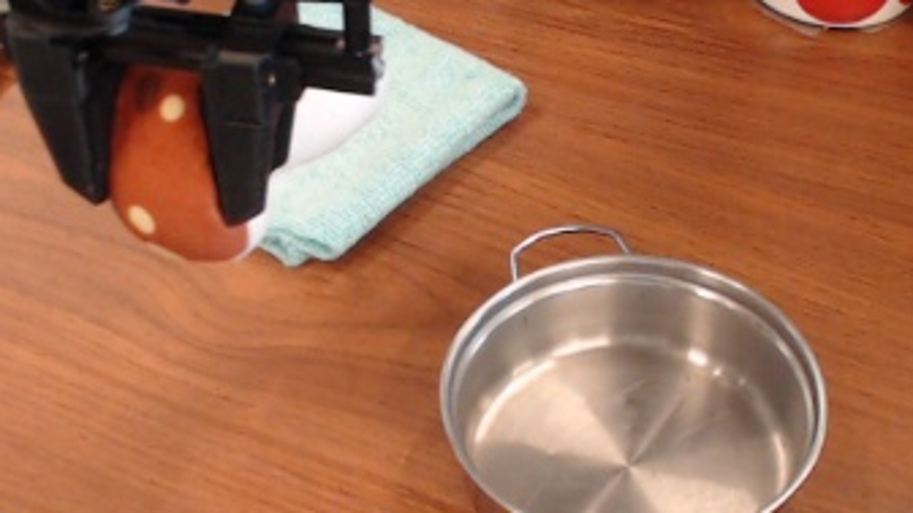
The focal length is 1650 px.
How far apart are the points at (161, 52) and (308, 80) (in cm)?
3.4
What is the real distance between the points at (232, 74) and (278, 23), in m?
0.015
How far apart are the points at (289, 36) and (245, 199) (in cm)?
4.2
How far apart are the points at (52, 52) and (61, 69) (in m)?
0.004
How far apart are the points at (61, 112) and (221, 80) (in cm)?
4.2
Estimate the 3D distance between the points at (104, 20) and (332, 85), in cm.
5.3
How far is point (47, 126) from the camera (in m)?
0.380
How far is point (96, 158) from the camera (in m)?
0.391
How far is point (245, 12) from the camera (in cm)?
36.0
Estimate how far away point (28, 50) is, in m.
0.364
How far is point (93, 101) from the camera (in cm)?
38.4
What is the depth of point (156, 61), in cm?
37.3
